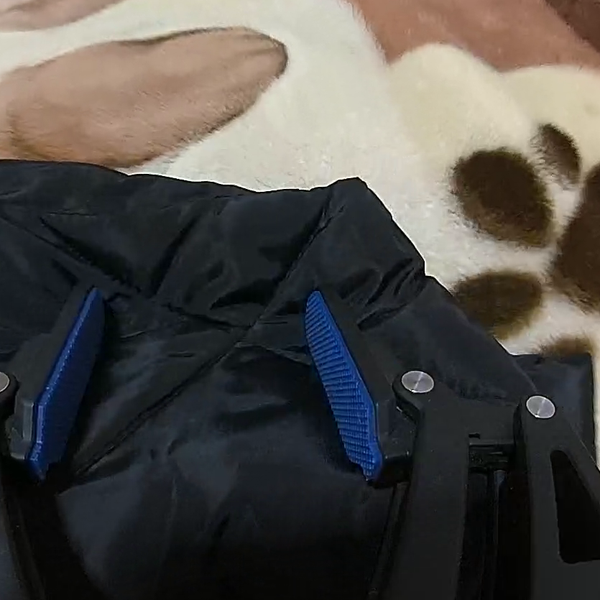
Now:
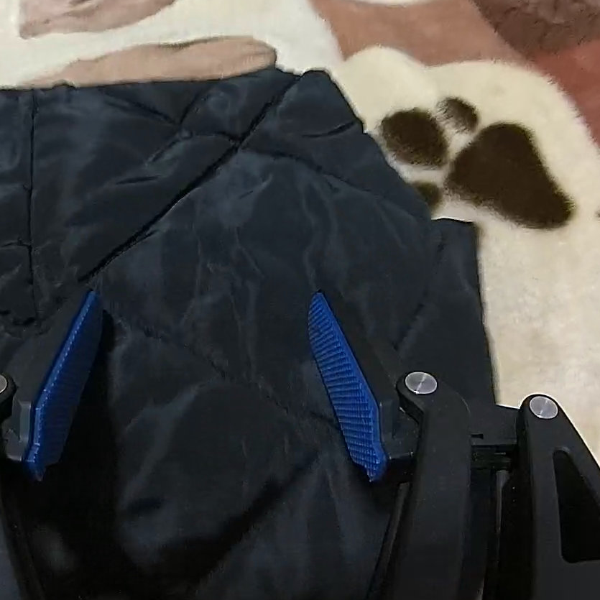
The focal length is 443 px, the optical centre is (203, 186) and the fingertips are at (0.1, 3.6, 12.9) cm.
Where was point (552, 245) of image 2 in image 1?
out of view
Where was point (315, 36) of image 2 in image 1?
[339, 26]
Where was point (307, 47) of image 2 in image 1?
[330, 42]
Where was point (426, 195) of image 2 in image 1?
[522, 292]
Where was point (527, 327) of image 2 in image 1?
out of view
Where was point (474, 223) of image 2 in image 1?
[584, 339]
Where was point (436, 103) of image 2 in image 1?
[529, 139]
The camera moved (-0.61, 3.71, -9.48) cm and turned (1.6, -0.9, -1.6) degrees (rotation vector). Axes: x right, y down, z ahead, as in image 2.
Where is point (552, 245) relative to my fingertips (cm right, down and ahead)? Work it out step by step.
Match in image 1: out of view, so can't triangulate
Depth by eye ~ 16.9 cm
Right of the camera ~ 17.4 cm
Down from the camera ~ 2.9 cm
Offset = (right, down, depth) - fingertips = (17.4, 2.9, 16.9) - (0.1, 3.6, 12.9) = (17.3, -0.7, 4.0) cm
Between the fingers? no
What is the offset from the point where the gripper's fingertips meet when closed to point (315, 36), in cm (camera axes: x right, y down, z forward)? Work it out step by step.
Match in image 1: (339, 26)
Lens distortion: significant, but it mostly cancels in the depth
With the camera's turn undone = (339, 26) rotated by (-1.6, 0.9, 1.6) degrees = (350, 43)
Parallax in x = 350 - 315 = 35 px
Pixels from centre = 350 - 203 = 147 px
Depth = (focal length * move right - pixels from centre * move ahead) / parallax = (443 * (-0.61) - 147 * (-9.48)) / 35 = (-270.23 - (-1393.56)) / 35 = 1123.33 / 35 = 32.1 cm
Right of the camera ~ 8.6 cm
Down from the camera ~ -11.6 cm
Offset = (right, down, depth) - fingertips = (8.6, -11.6, 32.1) - (0.1, 3.6, 12.9) = (8.5, -15.2, 19.2) cm
Between the fingers? no
